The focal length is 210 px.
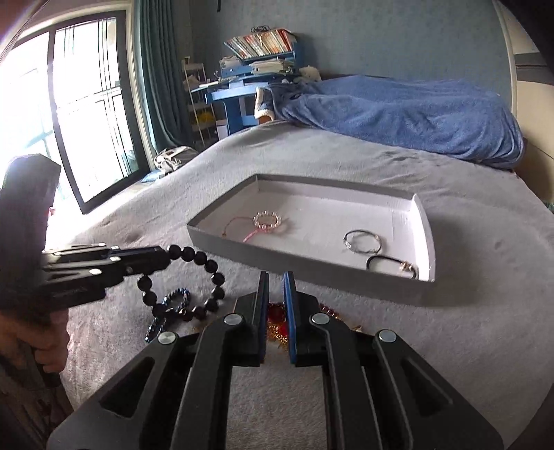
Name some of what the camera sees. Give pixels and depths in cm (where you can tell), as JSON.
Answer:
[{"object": "grey tray", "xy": [312, 273], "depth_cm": 20.4}, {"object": "black cord bracelet", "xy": [391, 265]}, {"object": "grey bed", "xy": [485, 294]}, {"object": "silver bangle", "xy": [362, 241]}, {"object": "pink cord", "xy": [267, 222]}]

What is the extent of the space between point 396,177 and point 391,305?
14.34 inches

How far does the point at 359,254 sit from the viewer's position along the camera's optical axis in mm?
239

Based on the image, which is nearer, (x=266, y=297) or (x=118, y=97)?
(x=266, y=297)

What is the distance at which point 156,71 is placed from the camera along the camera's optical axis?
1.339 metres

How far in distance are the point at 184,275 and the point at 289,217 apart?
0.569 ft

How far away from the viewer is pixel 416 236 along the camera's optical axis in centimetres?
24.2

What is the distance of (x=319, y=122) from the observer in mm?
922

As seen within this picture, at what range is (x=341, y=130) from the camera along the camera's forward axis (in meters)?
0.875

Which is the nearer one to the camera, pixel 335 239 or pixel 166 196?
pixel 335 239

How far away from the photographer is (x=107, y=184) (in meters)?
1.567

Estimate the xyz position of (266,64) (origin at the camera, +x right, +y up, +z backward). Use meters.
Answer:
(-0.052, 1.034, -1.070)

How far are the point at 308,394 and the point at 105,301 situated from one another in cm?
25.8

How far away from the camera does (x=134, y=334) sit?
0.165 m

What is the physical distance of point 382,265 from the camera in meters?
0.218

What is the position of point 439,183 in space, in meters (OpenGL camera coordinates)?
(0.402, 0.106, -0.396)

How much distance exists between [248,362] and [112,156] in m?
2.241

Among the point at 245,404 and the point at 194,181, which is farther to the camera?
the point at 194,181
